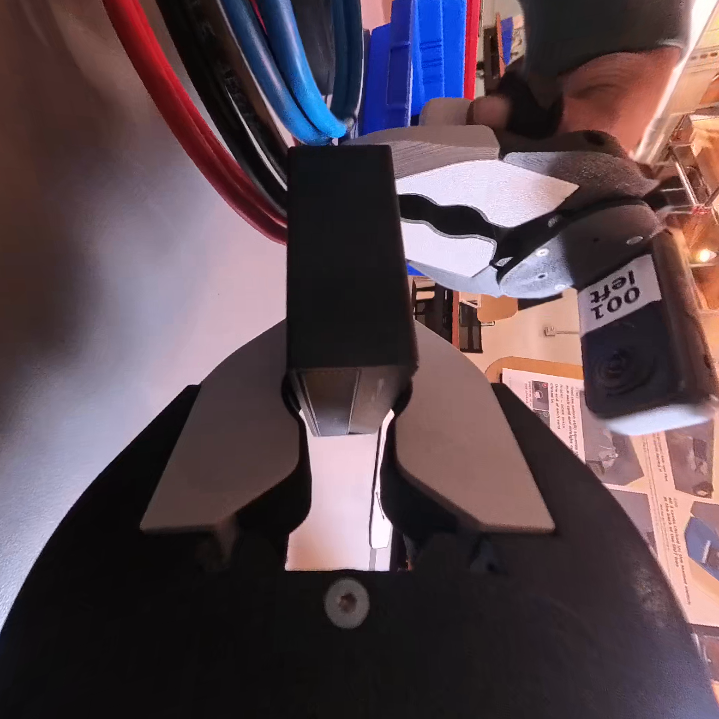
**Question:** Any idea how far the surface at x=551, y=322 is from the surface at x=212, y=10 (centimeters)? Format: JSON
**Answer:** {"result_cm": 560.7}

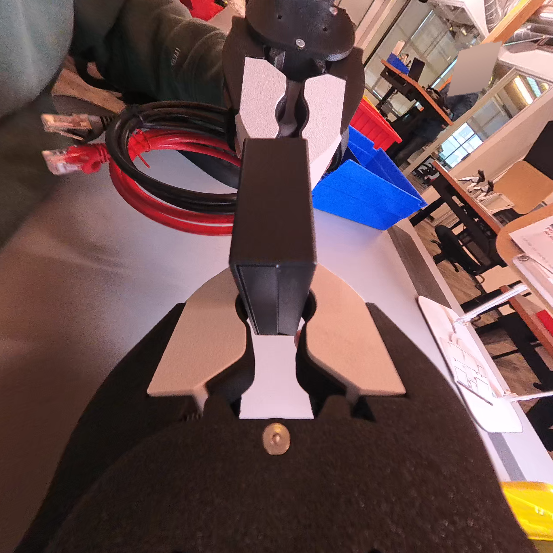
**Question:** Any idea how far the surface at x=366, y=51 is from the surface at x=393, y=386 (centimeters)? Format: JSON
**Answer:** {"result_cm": 653.7}

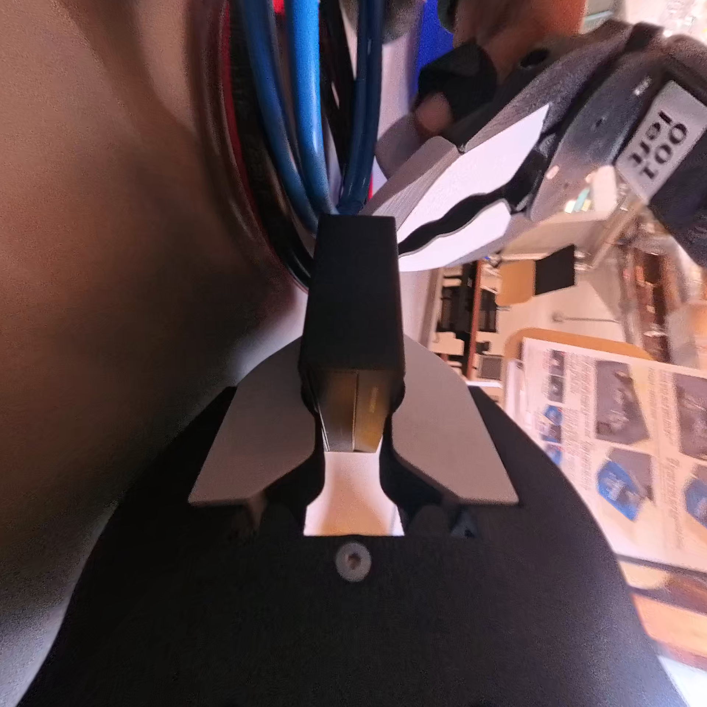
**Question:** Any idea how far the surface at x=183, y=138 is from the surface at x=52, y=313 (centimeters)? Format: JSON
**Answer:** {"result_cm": 6.1}

